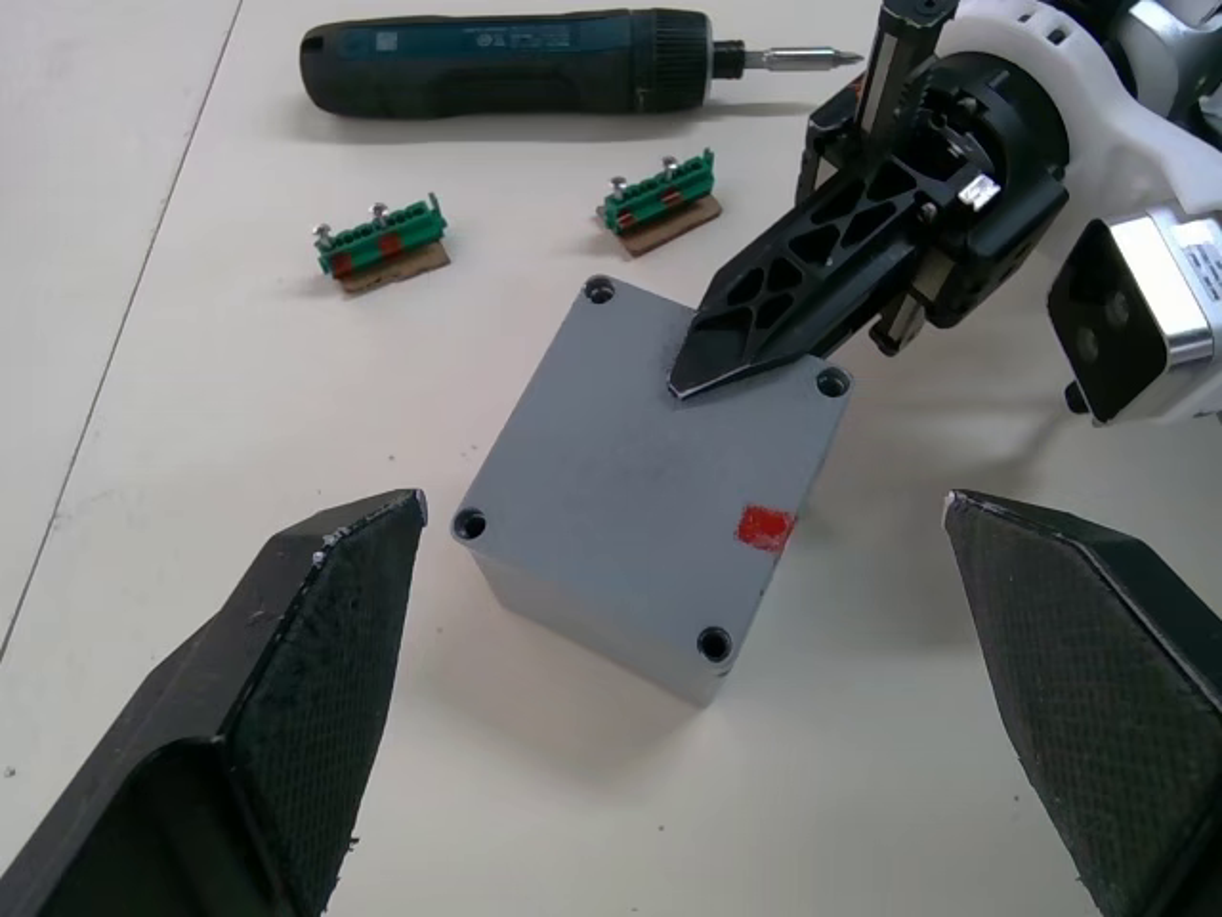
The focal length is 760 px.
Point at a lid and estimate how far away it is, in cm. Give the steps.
Location: (659, 488)
Edges: (513, 410), (785, 546)
Apparent span = √((785 - 513)² + (546 - 410)²) = 304 px
Real span ≈ 7.2 cm
Distance from the camera = focal length × real span / apparent span = 760 × 7.2 / 304 = 18.0 cm
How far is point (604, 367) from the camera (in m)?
0.188
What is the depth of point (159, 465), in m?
0.253
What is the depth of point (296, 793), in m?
0.065
